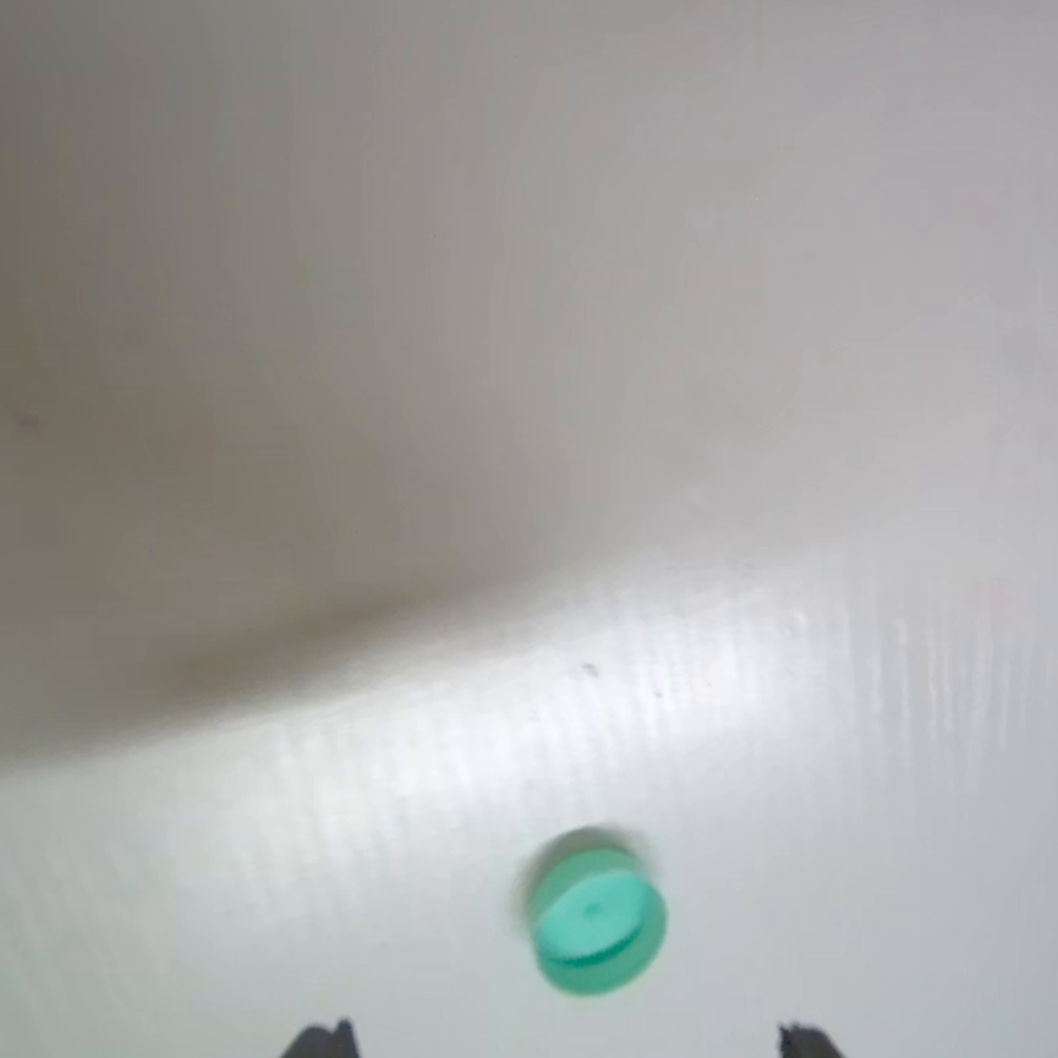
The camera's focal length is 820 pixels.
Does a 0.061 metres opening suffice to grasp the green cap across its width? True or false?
True

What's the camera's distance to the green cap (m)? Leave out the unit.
0.156

